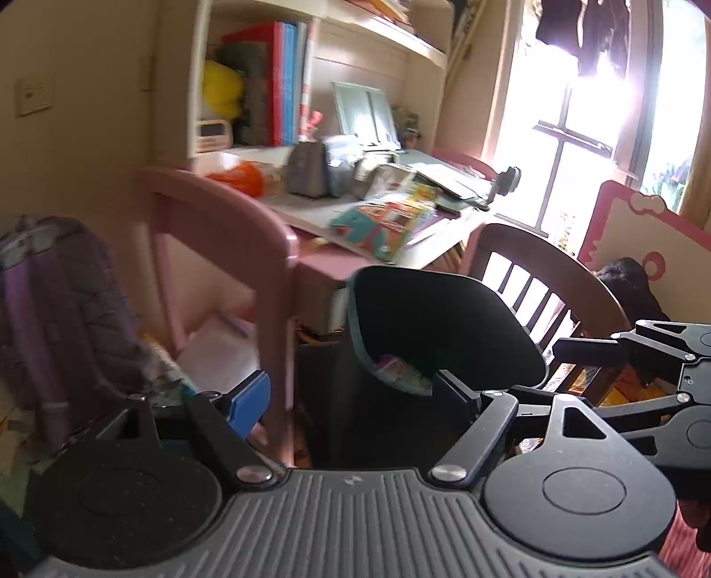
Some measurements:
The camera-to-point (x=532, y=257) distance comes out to sixty centimetres.
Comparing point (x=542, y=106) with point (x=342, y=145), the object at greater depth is point (x=542, y=106).
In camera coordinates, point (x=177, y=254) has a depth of seventy-eight centimetres.
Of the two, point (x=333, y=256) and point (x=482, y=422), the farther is point (x=333, y=256).
